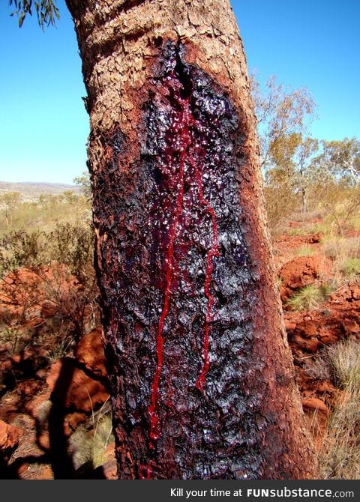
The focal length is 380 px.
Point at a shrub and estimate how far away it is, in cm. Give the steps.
Position in the image: (92, 442)
Endpoints: (78, 468), (108, 412)
Apparent size = √((108 − 78)² + (468 − 412)²) = 64 px
True size ≈ 32.0 cm
Depth = focal length × true size ÷ apparent size = 380 × 32.0 ÷ 64 = 190.0 cm
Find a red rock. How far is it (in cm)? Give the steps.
Position in the image: (74, 386)
Endpoints: (50, 369), (101, 403)
Apparent size = √((101 − 50)² + (403 − 369)²) = 61 px
True size ≈ 35.1 cm
Depth = focal length × true size ÷ apparent size = 380 × 35.1 ÷ 61 = 218.7 cm
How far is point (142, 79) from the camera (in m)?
0.864
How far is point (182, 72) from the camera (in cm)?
85.5
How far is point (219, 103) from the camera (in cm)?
87.0
